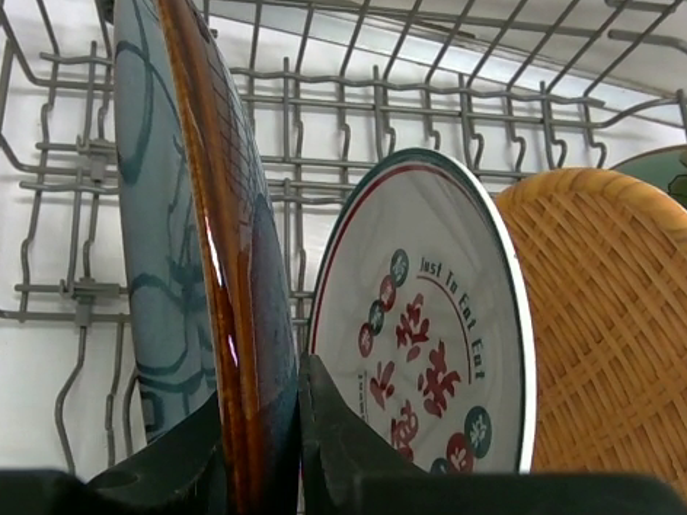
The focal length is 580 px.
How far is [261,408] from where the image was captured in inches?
3.56

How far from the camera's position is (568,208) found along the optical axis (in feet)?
0.783

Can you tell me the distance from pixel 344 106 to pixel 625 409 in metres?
0.243

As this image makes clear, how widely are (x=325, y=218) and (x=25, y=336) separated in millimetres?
177

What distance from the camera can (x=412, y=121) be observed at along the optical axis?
38.0cm

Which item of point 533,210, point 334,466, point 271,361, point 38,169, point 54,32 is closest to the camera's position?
point 334,466

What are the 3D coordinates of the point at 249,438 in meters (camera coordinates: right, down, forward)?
(-0.015, 0.028, 0.087)

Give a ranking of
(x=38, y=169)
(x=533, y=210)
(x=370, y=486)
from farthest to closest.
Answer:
1. (x=38, y=169)
2. (x=533, y=210)
3. (x=370, y=486)

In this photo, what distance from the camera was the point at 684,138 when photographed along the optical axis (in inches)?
16.71

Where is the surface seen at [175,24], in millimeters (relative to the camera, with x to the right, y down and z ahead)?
(-29, -40, 99)

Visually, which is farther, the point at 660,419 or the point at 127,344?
the point at 127,344

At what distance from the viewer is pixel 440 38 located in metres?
0.404

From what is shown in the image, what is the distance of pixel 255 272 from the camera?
0.310 ft

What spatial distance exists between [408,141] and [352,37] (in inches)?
2.81

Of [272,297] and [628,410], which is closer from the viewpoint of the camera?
[272,297]

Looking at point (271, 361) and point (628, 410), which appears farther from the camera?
point (628, 410)

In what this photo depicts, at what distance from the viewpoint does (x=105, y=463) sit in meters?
0.271

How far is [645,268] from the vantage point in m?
0.204

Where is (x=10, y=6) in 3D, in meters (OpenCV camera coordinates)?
(-0.206, -0.156, 0.349)

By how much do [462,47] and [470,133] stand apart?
0.212 feet

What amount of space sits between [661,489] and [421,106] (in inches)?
14.60

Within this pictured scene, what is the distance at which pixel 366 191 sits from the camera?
0.261m

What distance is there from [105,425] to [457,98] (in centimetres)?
29.6
